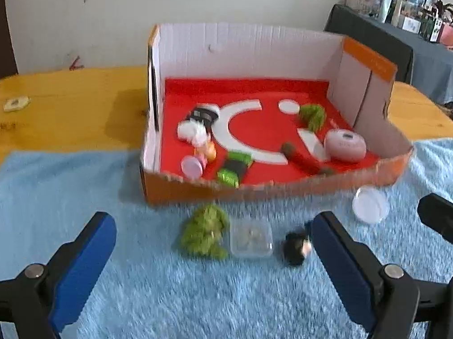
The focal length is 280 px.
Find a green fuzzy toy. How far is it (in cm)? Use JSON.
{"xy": [205, 230], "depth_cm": 19.6}
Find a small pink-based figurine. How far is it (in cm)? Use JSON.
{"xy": [199, 158], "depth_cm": 26.2}
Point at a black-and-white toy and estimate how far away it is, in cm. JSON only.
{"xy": [200, 120], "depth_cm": 31.2}
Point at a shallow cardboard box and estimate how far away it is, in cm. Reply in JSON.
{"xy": [270, 116], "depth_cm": 37.1}
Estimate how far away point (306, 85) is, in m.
0.412
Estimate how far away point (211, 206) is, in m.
0.213
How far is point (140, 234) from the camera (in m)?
0.218
